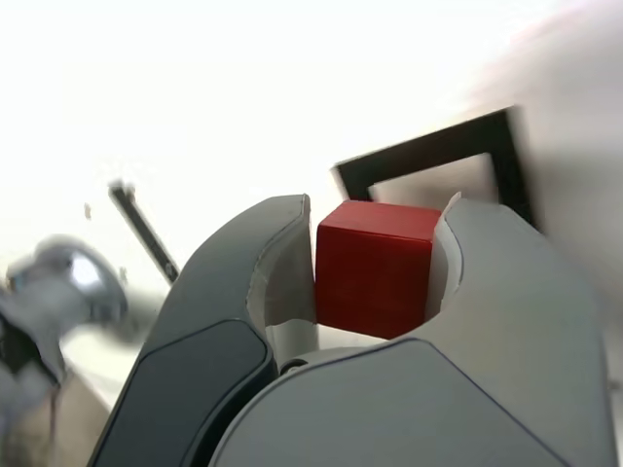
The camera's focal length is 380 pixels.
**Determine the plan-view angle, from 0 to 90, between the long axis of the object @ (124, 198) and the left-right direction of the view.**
64°

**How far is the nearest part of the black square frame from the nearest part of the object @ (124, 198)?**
0.172 m

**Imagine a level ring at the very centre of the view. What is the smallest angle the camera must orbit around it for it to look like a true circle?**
37°

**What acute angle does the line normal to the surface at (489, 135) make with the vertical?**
0°

